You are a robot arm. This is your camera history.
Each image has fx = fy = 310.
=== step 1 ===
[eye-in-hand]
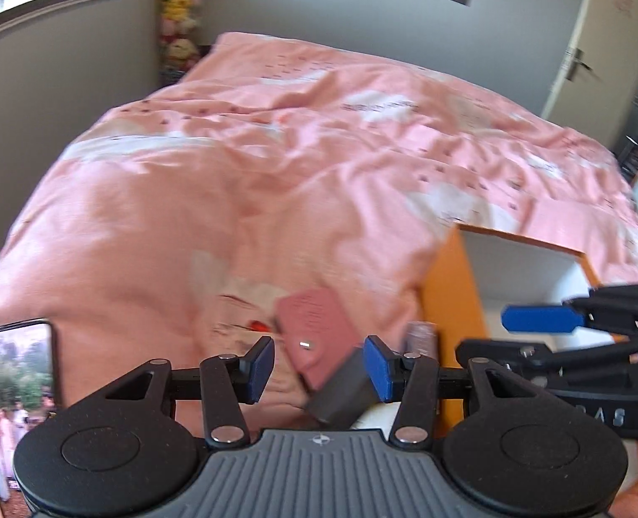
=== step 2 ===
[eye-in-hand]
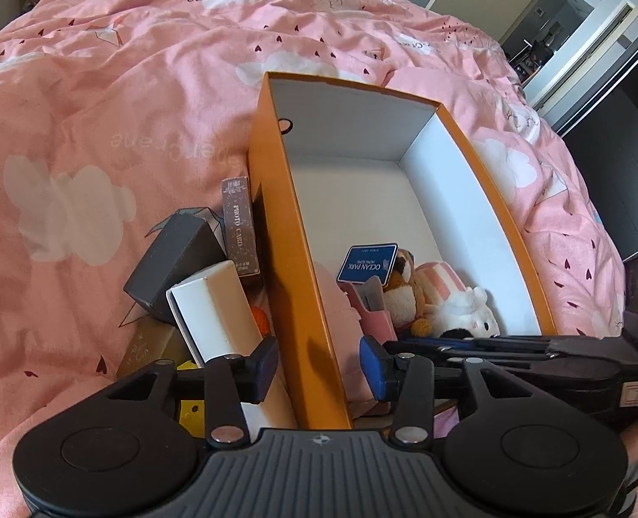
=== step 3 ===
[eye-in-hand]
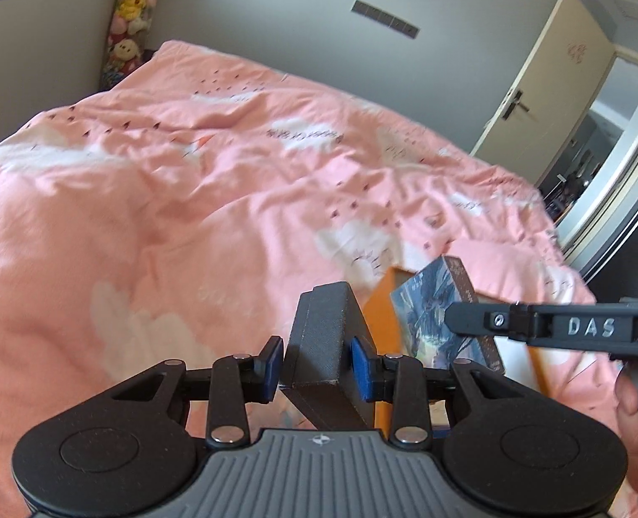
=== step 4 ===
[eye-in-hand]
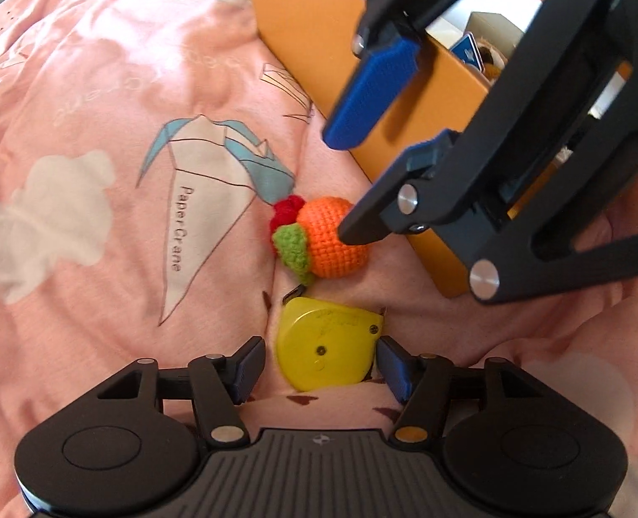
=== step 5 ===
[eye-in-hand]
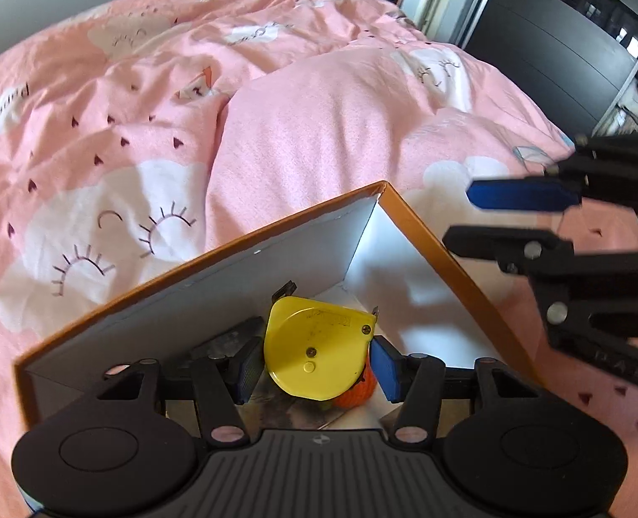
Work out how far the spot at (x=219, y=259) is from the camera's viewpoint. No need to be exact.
In camera coordinates, the spot at (x=219, y=259) has a depth of 121 mm.
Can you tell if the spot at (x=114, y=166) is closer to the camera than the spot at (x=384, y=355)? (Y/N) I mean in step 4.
N
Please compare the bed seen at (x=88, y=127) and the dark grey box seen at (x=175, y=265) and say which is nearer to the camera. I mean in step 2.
Looking at the bed seen at (x=88, y=127) and the dark grey box seen at (x=175, y=265), what sits nearer the lens is the dark grey box.
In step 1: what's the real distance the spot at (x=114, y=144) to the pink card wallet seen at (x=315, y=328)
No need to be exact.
In the real scene, the spot at (x=114, y=144) and the pink card wallet seen at (x=315, y=328) are separated by 306 mm, point to point.
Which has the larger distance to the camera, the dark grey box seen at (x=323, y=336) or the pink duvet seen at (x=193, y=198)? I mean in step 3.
Comparing the pink duvet seen at (x=193, y=198) and the dark grey box seen at (x=323, y=336), the more distant object is the pink duvet.
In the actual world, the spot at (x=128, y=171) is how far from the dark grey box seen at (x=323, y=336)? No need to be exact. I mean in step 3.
The 3D distance between the spot at (x=128, y=171) and the dark grey box seen at (x=323, y=336) comes to 306 mm.
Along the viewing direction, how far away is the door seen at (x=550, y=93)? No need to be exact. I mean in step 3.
The range from the camera to the door seen at (x=550, y=93) is 1440 mm.
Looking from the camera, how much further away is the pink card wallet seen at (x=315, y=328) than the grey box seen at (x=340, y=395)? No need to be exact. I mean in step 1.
The pink card wallet seen at (x=315, y=328) is more remote from the camera than the grey box seen at (x=340, y=395) by 74 mm.
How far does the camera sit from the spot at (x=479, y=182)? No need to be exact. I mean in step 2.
The scene depth at the spot at (x=479, y=182) is 258 mm.
